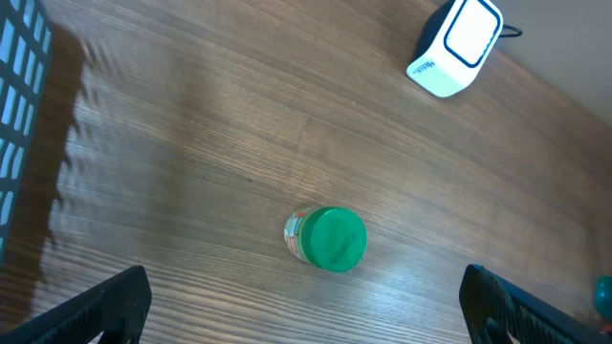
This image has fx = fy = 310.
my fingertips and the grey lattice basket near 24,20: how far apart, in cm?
27.7
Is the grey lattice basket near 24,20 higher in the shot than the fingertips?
yes
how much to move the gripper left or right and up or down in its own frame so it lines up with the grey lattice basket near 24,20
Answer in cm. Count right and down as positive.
[-20.2, -7.3]
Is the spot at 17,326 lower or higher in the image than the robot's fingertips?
lower
